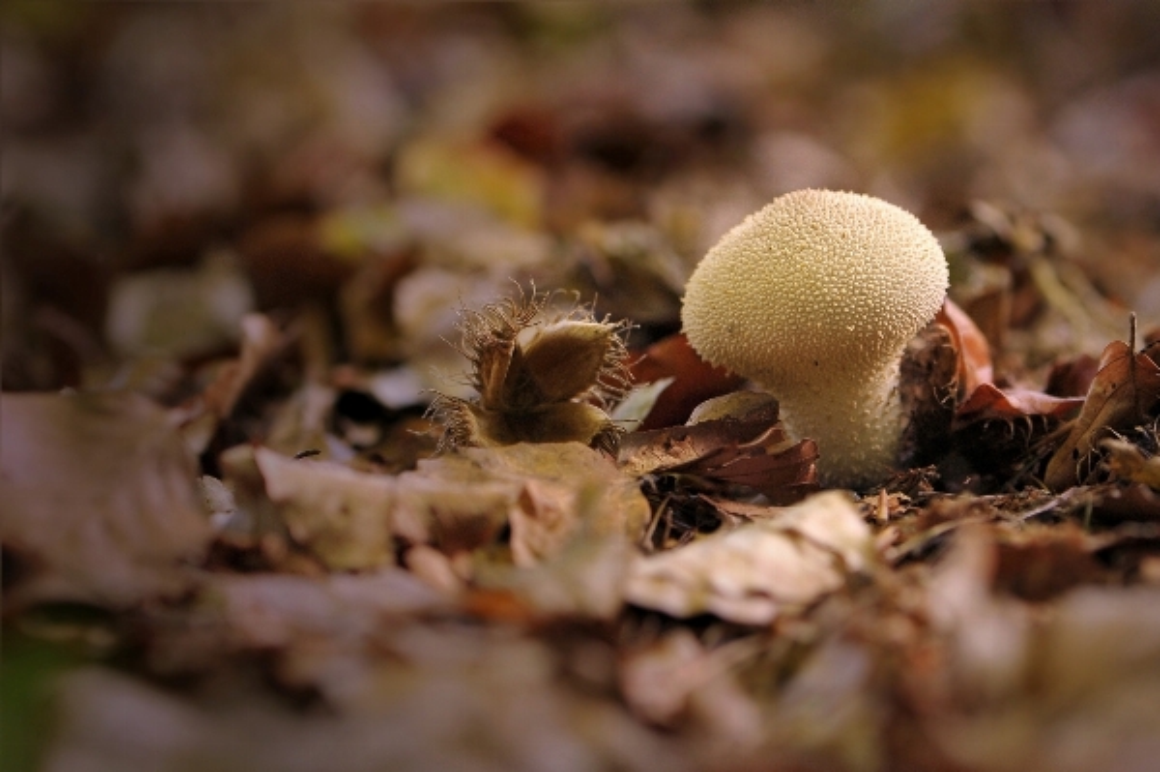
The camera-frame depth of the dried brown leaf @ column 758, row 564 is 8 in.
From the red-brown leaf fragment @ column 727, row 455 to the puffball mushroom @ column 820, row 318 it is 1 in.
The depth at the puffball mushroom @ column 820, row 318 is 9 in.
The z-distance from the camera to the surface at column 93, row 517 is 8 in.
